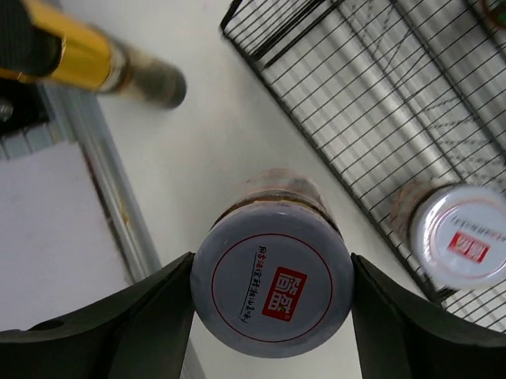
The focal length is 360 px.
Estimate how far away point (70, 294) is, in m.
0.40
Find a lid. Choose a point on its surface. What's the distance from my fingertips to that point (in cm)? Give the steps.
Where the fingertips would meet: pixel (274, 262), depth ≈ 14.9 cm
Lid: pixel (467, 231), depth ≈ 19.6 cm
Ahead = object depth - fingertip depth = 19.6 - 14.9 = 4.7 cm
Right of the fingertips ≈ 10.5 cm
Down from the fingertips ≈ -1.2 cm
Total distance = sqrt(ahead^2 + right^2 + down^2) = sqrt(4.7^2 + 10.5^2 + (-1.2)^2) = 11.6 cm
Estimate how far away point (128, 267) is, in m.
0.38
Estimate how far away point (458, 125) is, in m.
0.30
